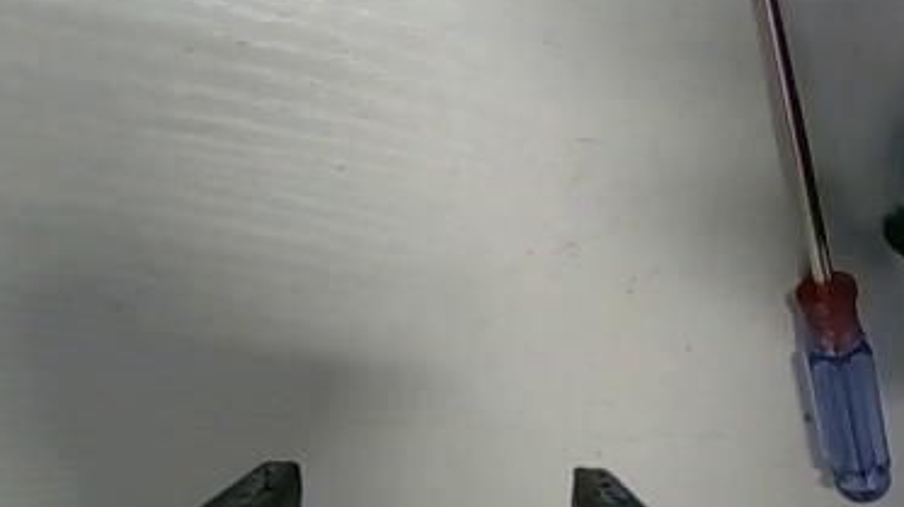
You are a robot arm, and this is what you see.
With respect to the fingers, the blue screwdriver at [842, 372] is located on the right.
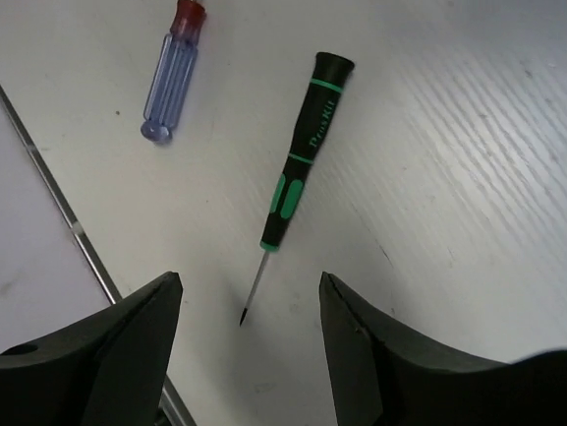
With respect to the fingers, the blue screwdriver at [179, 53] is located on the left.
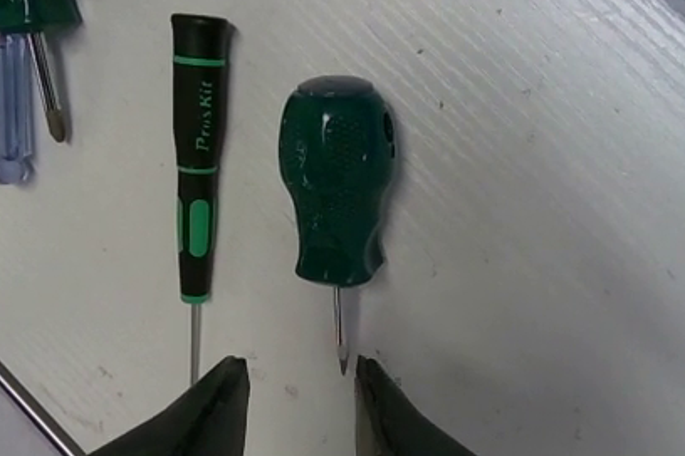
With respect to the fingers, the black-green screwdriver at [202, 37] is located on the left.
